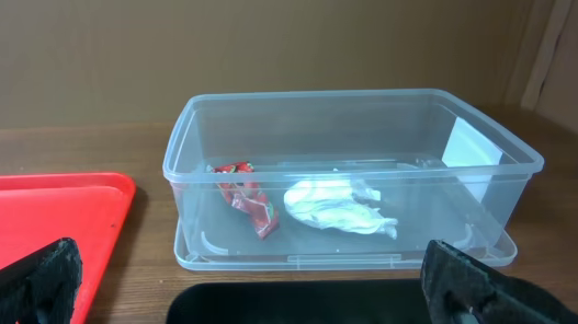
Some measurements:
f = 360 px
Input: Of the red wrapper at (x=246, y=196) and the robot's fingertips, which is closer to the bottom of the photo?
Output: the robot's fingertips
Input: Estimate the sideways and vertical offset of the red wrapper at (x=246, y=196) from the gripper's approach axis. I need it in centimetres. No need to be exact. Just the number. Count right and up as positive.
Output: (-1, -10)
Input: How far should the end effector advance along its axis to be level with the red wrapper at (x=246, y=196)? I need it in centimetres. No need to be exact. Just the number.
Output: 17
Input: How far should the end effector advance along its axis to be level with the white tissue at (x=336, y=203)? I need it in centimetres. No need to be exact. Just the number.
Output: 18
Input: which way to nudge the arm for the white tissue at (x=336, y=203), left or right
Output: right
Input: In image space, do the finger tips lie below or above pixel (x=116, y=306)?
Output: above
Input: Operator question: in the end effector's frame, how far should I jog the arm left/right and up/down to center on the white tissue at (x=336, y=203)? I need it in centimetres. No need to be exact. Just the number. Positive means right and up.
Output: (7, -11)
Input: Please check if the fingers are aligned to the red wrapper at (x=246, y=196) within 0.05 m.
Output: nope
